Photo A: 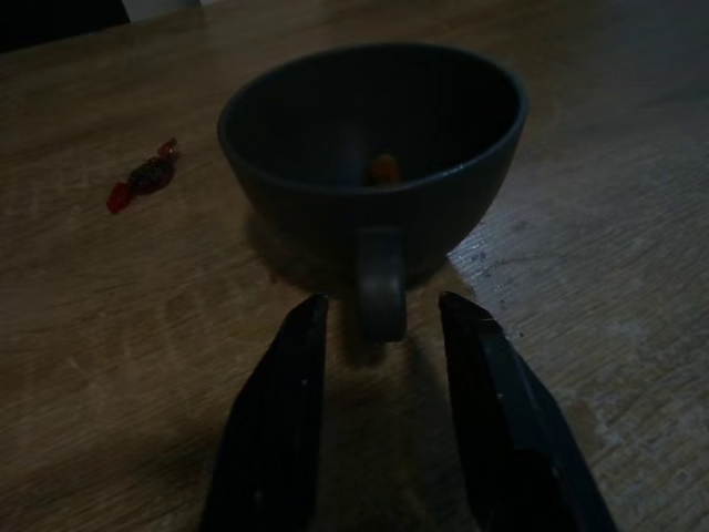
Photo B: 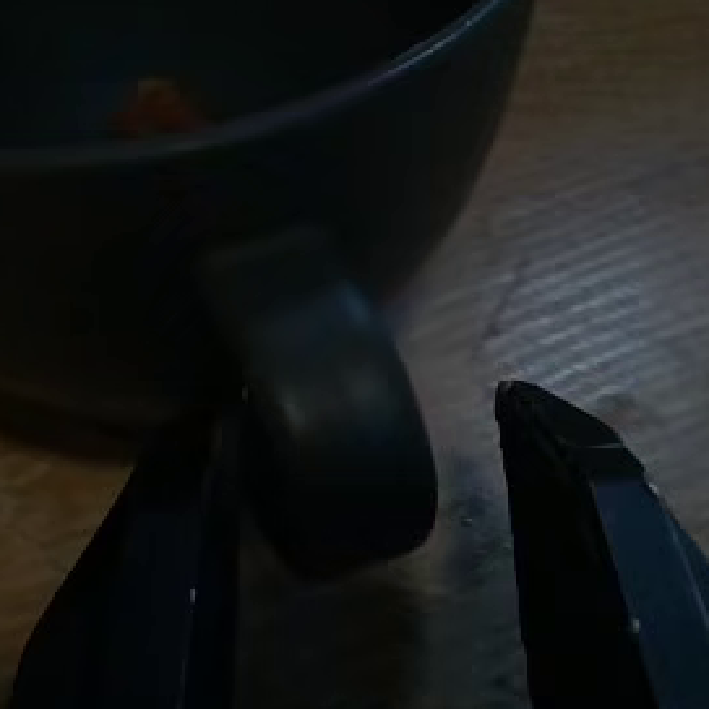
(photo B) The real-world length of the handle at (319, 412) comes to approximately 1.2 inches.
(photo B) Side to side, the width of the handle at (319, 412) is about 0.6 inches.
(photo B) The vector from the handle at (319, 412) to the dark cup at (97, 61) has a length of 4.2 inches.
